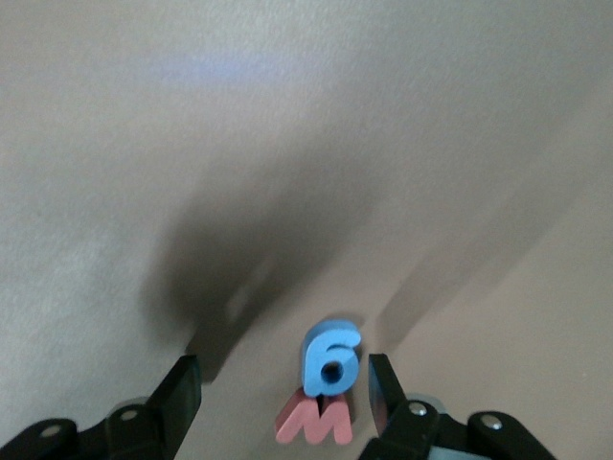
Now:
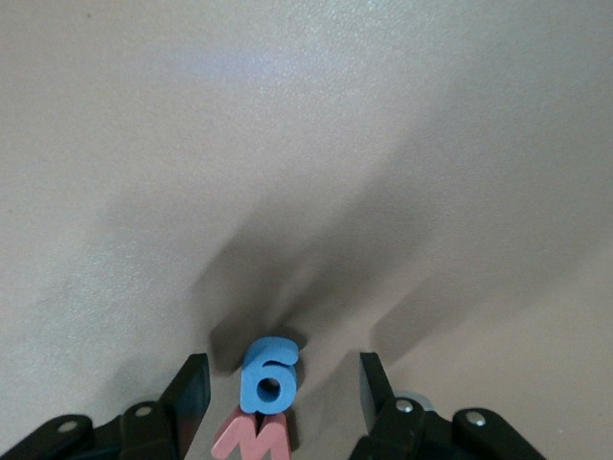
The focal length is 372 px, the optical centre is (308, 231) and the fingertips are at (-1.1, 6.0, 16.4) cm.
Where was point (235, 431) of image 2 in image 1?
[299, 415]
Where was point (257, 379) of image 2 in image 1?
[321, 363]
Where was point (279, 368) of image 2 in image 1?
[342, 350]
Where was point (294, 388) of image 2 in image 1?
[356, 368]
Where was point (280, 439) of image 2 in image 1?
[342, 418]
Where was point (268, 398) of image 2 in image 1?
[331, 379]
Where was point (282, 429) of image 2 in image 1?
[344, 408]
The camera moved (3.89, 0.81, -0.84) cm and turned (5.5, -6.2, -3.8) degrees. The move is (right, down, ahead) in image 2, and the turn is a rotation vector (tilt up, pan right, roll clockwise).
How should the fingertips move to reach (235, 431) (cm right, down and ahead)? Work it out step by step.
Same point in image 1: (299, 415)
Lens distortion: small
Without the rotation = (299, 415) rotated by (-5.5, 6.2, 3.8) degrees = (326, 462)
Parallax in x = 326 - 235 = 91 px
Pixels from centre = 326 - 308 = 18 px
Depth = (focal length * move right - pixels from centre * move ahead) / parallax = (372 * 3.89 - 18 * (-0.84)) / 91 = (1447.08 - (-15.12)) / 91 = 1462.2 / 91 = 16.1 cm
Right of the camera = (x - centre x) * depth / focal length = (235 - 308) * 16.1 / 372 = -3.2 cm
Down from the camera = (y - centre y) * depth / focal length = (431 - 231) * 16.1 / 372 = 8.7 cm
Offset = (right, down, depth) - fingertips = (-3.2, 8.7, 16.1) - (-1.1, 6.0, 16.4) = (-2.1, 2.7, -0.3) cm
Would closing now pinch that exact spot? no
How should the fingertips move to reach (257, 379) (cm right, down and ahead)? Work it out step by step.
Same point in image 1: (321, 363)
Lens distortion: small
Without the rotation = (321, 363) rotated by (-5.5, 6.2, 3.8) degrees = (352, 408)
Parallax in x = 352 - 257 = 95 px
Pixels from centre = 352 - 308 = 44 px
Depth = (focal length * move right - pixels from centre * move ahead) / parallax = (372 * 3.89 - 44 * (-0.84)) / 95 = (1447.08 - (-36.96)) / 95 = 1484.04 / 95 = 15.6 cm
Right of the camera = (x - centre x) * depth / focal length = (257 - 308) * 15.6 / 372 = -2.1 cm
Down from the camera = (y - centre y) * depth / focal length = (379 - 231) * 15.6 / 372 = 6.2 cm
Offset = (right, down, depth) - fingertips = (-2.1, 6.2, 15.6) - (-1.1, 6.0, 16.4) = (-1.0, 0.2, -0.8) cm
Would closing now pinch that exact spot? yes
